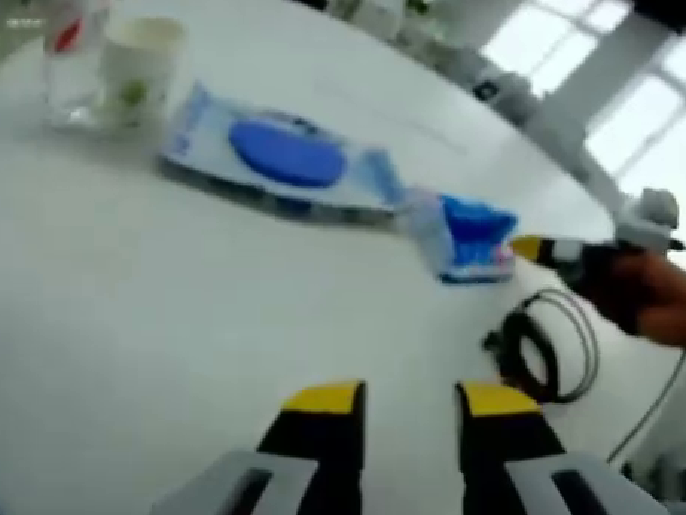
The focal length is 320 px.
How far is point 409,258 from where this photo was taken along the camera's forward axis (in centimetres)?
26.5

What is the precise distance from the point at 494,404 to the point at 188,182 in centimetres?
21.9

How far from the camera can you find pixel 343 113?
1.230ft

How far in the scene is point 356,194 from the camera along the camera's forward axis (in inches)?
10.49

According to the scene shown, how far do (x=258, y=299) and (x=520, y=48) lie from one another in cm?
433.0

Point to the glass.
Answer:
[75,42]

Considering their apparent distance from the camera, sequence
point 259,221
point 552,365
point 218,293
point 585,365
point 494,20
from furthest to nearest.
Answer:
point 494,20
point 585,365
point 552,365
point 259,221
point 218,293

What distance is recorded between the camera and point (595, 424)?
237mm

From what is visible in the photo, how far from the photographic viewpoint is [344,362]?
179 millimetres

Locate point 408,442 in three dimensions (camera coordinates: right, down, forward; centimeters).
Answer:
(3.4, 10.9, 16.1)

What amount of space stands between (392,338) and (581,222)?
901 millimetres

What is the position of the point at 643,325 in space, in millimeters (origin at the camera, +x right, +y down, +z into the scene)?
(251, 62, 174)

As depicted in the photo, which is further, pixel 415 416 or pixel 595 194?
pixel 595 194

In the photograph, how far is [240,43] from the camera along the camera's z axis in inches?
14.84

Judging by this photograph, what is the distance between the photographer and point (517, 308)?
0.283m

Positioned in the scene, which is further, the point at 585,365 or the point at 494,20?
the point at 494,20

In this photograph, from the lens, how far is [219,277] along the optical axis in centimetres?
17.5

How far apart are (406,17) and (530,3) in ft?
6.764

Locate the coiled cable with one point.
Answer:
[534,349]
